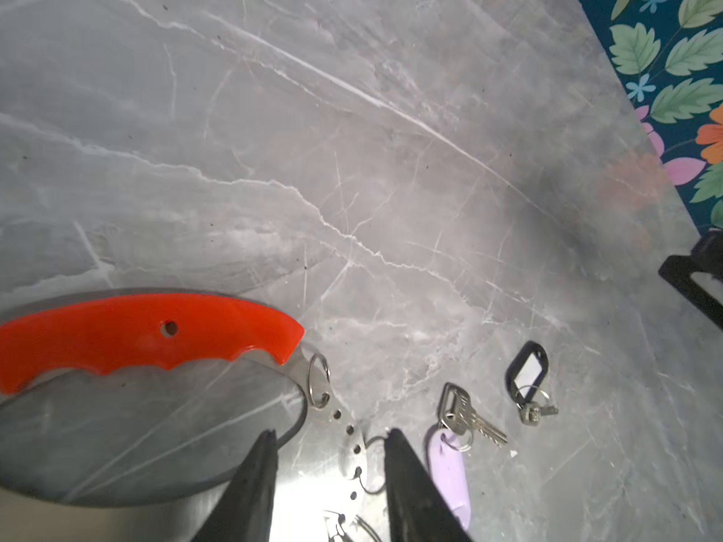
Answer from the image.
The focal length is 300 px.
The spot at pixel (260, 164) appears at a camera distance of 16.5 cm.
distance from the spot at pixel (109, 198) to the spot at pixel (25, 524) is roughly 11.6 cm
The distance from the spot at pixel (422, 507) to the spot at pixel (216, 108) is 18.7 cm.
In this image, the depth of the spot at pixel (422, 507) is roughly 6.5 cm.
